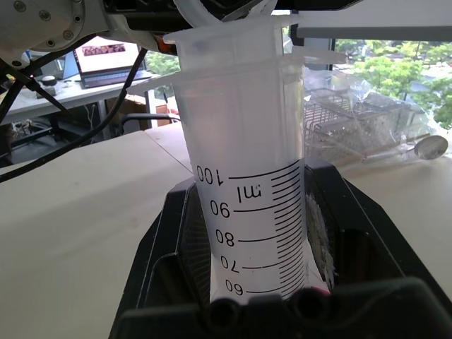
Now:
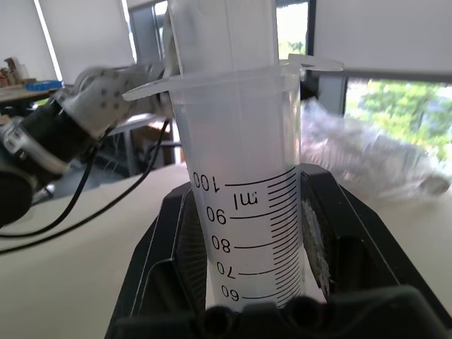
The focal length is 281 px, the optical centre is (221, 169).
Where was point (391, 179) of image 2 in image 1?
[383, 141]
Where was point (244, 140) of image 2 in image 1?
moved
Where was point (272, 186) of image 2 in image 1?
moved
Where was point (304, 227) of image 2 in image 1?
on the gripper
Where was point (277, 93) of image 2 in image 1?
moved
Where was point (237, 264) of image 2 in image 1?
moved
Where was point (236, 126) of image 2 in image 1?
moved
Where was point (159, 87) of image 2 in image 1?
moved
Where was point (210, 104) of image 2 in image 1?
moved
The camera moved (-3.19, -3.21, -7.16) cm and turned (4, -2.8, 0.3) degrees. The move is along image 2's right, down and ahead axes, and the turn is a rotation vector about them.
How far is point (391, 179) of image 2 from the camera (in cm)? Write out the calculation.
Match in image 1: (383, 141)
Lens distortion: small
Without the rotation = (383, 141) rotated by (-4, 2.8, -0.3) degrees = (401, 159)
Parallax in y = 159 - 179 = -20 px
Pixels from centre = 159 - 169 = -10 px
Depth = (focal length * move down - pixels from centre * move ahead) / parallax = (281 * (-3.21) - (-10) * (-7.16)) / (-20) = (-902.01 - 71.6) / (-20) = -973.61 / (-20) = 48.7 cm
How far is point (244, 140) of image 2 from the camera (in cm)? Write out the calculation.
Match in image 1: it moved, so can't triangulate
Depth by eye ~ 7.2 cm
